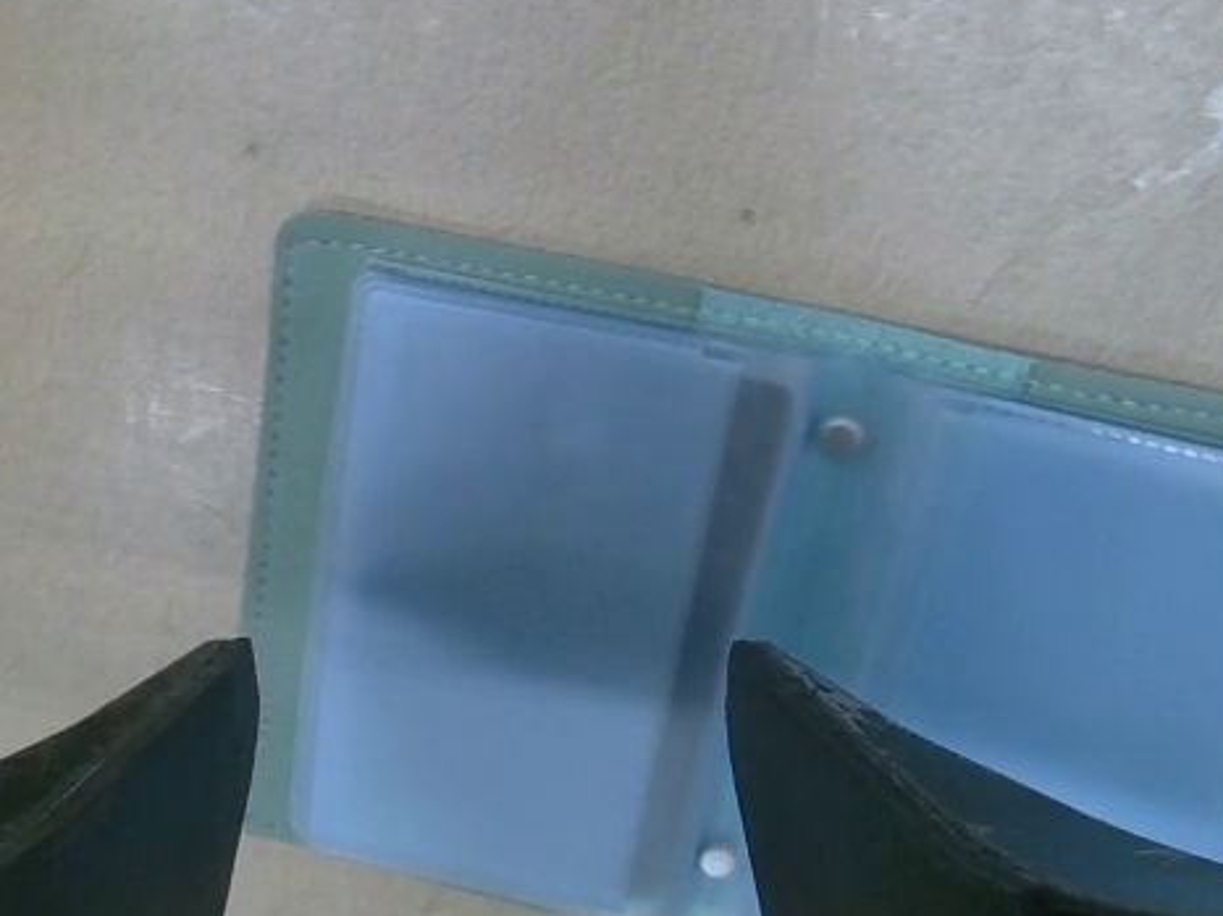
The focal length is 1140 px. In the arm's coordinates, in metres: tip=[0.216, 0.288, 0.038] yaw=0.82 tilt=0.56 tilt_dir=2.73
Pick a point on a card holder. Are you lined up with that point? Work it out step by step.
Card holder: at (610, 465)
Going straight down, the gripper lands at: (518, 620)
Offset right in the picture ≈ 0.013 m
Offset up in the picture ≈ 0.024 m
Picture right, in the arm's axes = (cos(yaw), sin(yaw)) = (cos(0.82), sin(0.82)) = (0.682, 0.731)
Picture up, in the arm's axes = (-sin(yaw), cos(yaw)) = (-0.731, 0.682)
Move = offset right × picture right + offset up × picture up = 0.013 × (0.682, 0.731) + 0.024 × (-0.731, 0.682) = (-0.009, 0.026) m
Goal = tip + move = (0.216, 0.288) + (-0.009, 0.026) = (0.207, 0.314) m
Length of the move = √((-0.009)² + 0.026²) = 0.028 m
Lined up (within 0.02 m)? 0.028 ≥ 0.02, so no
